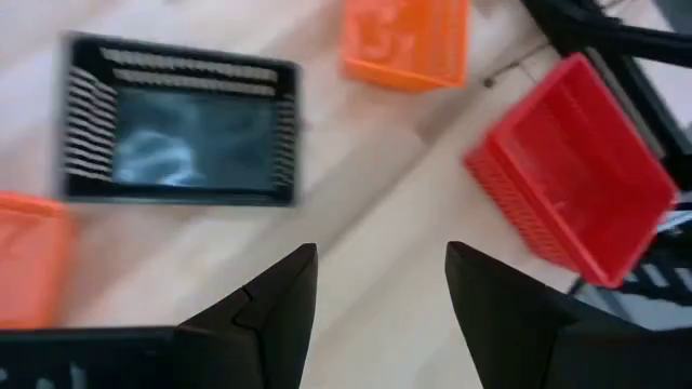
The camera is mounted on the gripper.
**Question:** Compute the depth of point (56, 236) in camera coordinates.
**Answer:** 23.9 centimeters

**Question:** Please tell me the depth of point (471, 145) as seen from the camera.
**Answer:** 32.7 centimeters

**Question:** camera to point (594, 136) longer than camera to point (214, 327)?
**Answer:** yes

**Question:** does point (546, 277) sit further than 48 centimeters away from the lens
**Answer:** no

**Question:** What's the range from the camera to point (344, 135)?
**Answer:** 33.7 centimeters

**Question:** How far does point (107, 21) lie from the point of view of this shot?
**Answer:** 28.5 centimeters

